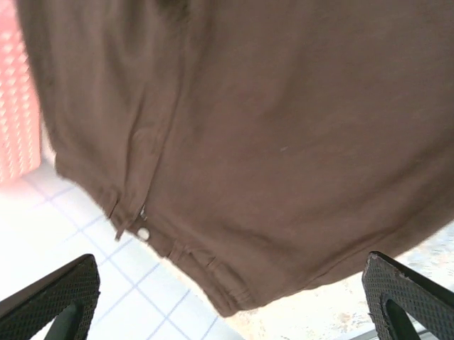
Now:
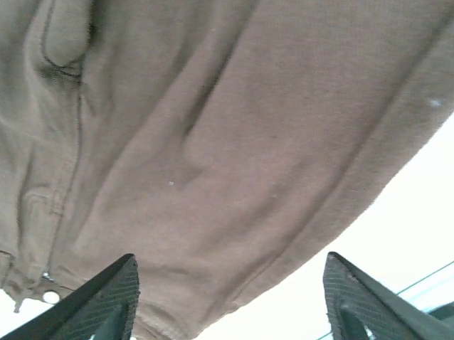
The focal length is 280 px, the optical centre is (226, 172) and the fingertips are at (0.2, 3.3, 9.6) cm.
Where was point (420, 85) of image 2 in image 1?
out of view
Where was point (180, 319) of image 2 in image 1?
[251, 284]
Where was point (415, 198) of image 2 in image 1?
out of view
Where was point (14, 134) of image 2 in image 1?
[132, 76]
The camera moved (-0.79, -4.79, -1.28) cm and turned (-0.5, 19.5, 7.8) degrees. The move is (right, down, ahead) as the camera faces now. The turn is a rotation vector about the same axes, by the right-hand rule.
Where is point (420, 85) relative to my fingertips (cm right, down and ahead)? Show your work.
In image 1: out of view, so can't triangulate
Depth: about 15.6 cm
Right of the camera: about 11.0 cm
Down from the camera: about -4.9 cm
Offset = (right, down, depth) - fingertips = (11.0, -4.9, 15.6) - (0.2, 3.3, 9.6) = (10.8, -8.2, 6.0) cm
Between the fingers? no
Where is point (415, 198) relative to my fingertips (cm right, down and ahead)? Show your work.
In image 1: out of view, so can't triangulate
Depth: about 18.9 cm
Right of the camera: about 13.0 cm
Down from the camera: about 1.7 cm
Offset = (right, down, depth) - fingertips = (13.0, 1.7, 18.9) - (0.2, 3.3, 9.6) = (12.8, -1.6, 9.3) cm
Between the fingers? no
